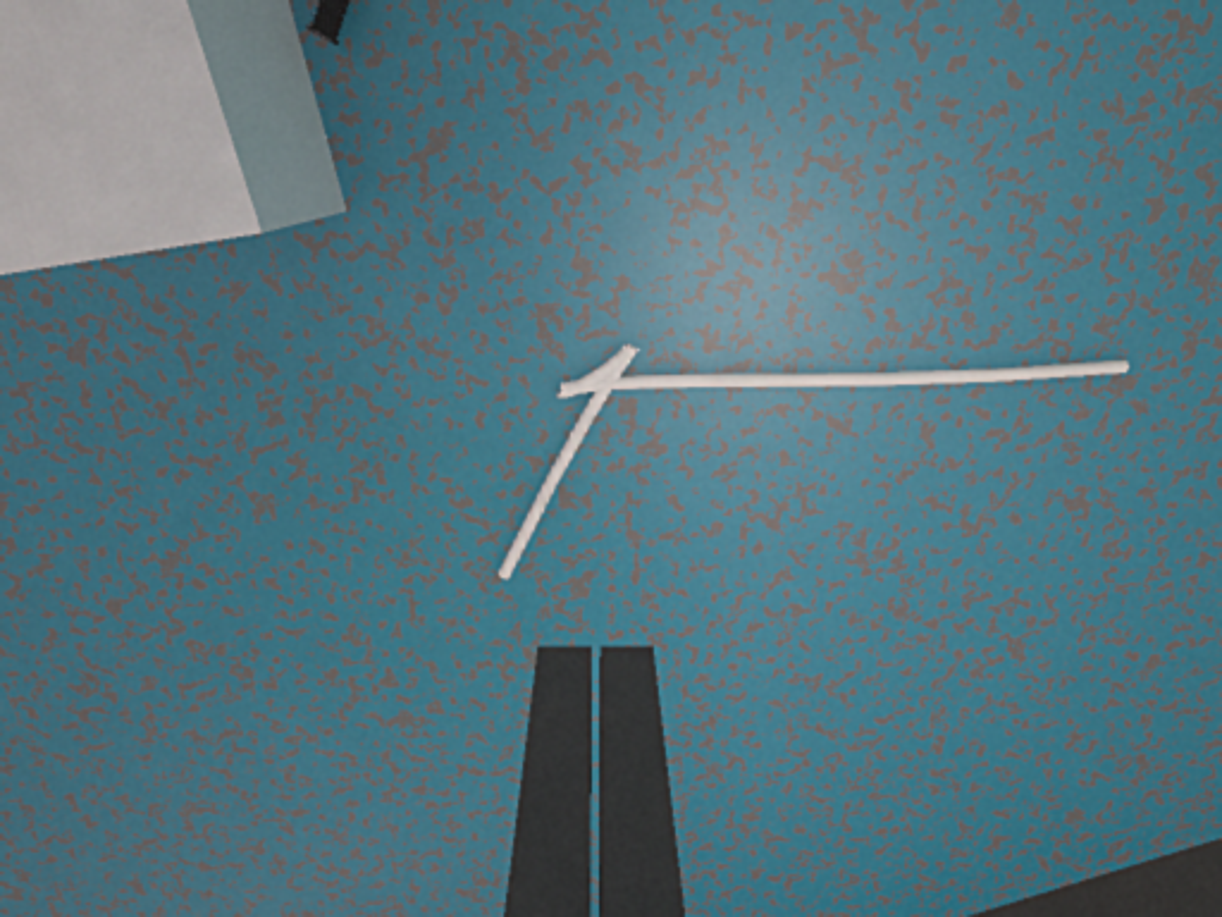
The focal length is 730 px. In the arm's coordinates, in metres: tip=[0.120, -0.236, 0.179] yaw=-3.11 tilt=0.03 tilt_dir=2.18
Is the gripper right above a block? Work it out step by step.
Block: pixel (153, 127)
Spot straight below the gripper: (589, 414)
Gap right in the picture ≈ -0.081 m
Gap up in the picture ≈ 0.074 m
Picture right, in the arm's axes = (cos(yaw), sin(yaw)) = (cos(-3.11), sin(-3.11)) = (-1.000, -0.032)
Picture up, in the arm's axes = (-sin(yaw), cos(yaw)) = (0.032, -1.000)
Move = gap right · picture right + gap up · picture up = -0.081 · (-1.000, -0.032) + 0.074 · (0.032, -1.000) = (0.083, -0.071) m
New position = tip + move = (0.120, -0.236) + (0.083, -0.071) = (0.203, -0.307) m
Length of the move = √(0.083² + (-0.071)²) = 0.109 m
Lined up (within 0.02 m)? 0.109 ≥ 0.02, so no
